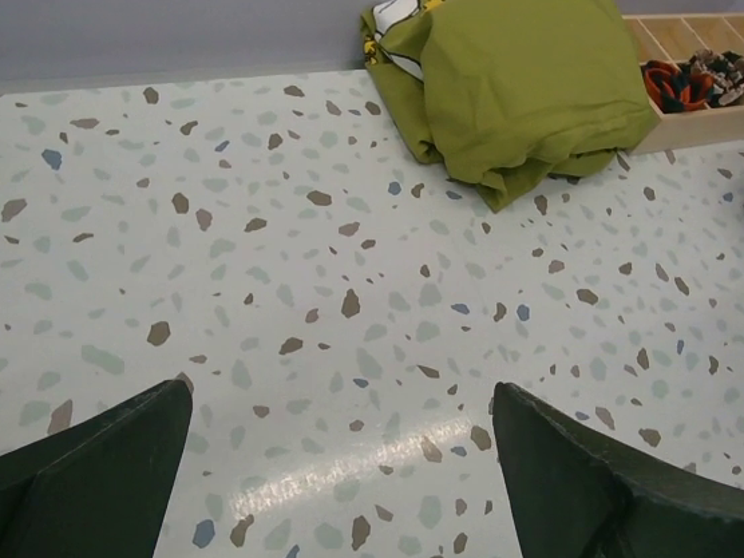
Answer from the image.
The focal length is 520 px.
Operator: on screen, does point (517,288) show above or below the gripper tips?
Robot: In the 2D image, point (517,288) is above the gripper tips.
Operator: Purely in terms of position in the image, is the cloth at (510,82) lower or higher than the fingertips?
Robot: In the image, the cloth at (510,82) appears higher than the fingertips.
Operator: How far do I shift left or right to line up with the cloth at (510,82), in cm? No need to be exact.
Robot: Relative to the jaws, the side-to-side position of the cloth at (510,82) is 13 cm right.
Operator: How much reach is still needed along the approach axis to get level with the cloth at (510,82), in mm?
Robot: The forward distance from the fingertips along the approach axis to the cloth at (510,82) is 341 mm.
